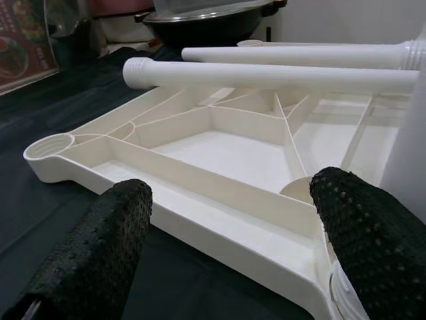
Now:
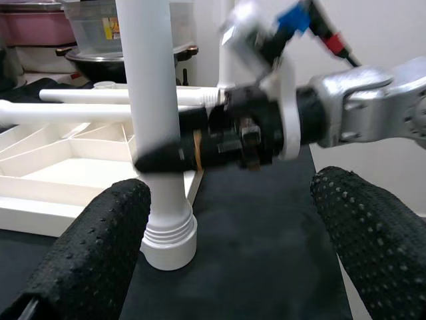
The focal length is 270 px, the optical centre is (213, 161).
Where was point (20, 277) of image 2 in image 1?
hidden
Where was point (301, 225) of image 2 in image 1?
out of view
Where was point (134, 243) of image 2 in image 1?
on the gripper
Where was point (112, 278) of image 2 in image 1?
on the gripper
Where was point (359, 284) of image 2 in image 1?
on the gripper
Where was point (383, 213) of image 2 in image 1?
on the gripper
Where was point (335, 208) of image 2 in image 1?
on the gripper
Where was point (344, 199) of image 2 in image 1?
on the gripper
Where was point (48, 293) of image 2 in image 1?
on the gripper
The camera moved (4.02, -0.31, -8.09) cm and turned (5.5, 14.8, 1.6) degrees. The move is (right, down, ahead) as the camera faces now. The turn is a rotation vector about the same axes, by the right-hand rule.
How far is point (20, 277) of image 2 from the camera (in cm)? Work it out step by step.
In image 1: hidden, so can't triangulate
Depth by eye ≈ 24.1 cm
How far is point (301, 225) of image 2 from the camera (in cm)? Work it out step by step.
In image 1: out of view, so can't triangulate
Depth by eye ≈ 30.5 cm
